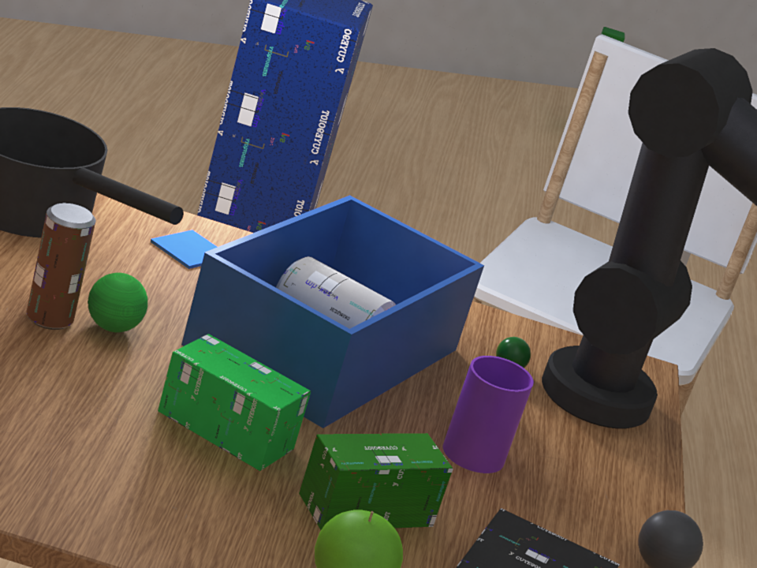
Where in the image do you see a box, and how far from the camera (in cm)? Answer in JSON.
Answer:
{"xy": [233, 401], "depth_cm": 173.4}

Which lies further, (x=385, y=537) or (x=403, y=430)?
(x=403, y=430)

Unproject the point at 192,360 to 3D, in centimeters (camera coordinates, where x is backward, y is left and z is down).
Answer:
(-175.1, 19.2, 7.8)

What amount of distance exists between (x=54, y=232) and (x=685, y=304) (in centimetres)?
74.7

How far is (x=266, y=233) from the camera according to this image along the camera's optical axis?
195.9 cm

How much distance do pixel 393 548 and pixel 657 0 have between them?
4.343 meters

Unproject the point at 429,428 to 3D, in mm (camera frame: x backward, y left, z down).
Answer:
(-1909, -57, 162)

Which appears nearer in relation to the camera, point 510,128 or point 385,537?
point 385,537

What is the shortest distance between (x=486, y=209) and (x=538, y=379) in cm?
251.0

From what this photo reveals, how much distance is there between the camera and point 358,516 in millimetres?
1582

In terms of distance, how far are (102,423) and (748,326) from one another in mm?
2892

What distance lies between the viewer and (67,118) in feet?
7.069

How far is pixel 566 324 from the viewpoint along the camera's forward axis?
299.8 cm

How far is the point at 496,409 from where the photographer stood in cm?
181.9

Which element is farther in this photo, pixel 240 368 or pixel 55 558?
pixel 240 368

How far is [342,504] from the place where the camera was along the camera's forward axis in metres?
1.670

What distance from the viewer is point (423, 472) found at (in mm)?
1691

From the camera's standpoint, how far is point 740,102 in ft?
6.213
